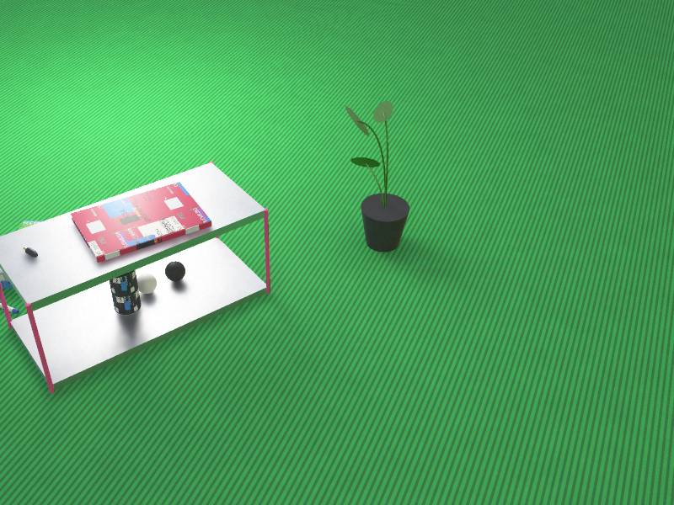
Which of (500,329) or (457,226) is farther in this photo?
(457,226)

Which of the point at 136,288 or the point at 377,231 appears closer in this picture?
the point at 136,288

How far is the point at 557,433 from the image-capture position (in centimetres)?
145.3

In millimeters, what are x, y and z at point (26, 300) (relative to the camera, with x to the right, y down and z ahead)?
(-522, 80, 1371)

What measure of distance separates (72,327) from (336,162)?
0.836 metres

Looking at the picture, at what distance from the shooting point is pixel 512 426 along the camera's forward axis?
146.4 cm

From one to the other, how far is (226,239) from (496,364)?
0.679 m

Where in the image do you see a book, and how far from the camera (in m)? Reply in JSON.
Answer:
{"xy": [139, 221], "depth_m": 1.531}

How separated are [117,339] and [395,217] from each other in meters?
0.639

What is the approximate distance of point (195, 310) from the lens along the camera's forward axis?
1654mm

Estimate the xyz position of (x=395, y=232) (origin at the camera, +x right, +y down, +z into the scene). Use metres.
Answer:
(0.130, -0.044, 1.808)

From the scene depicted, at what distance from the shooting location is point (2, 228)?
1876mm

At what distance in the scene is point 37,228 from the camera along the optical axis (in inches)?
60.09

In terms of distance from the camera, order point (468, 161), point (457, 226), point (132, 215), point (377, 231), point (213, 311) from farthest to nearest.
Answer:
point (468, 161) > point (457, 226) > point (377, 231) > point (213, 311) > point (132, 215)

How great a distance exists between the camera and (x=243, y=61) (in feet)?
8.486

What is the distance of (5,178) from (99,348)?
27.80 inches

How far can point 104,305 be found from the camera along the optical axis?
5.441ft

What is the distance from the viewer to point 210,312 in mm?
1650
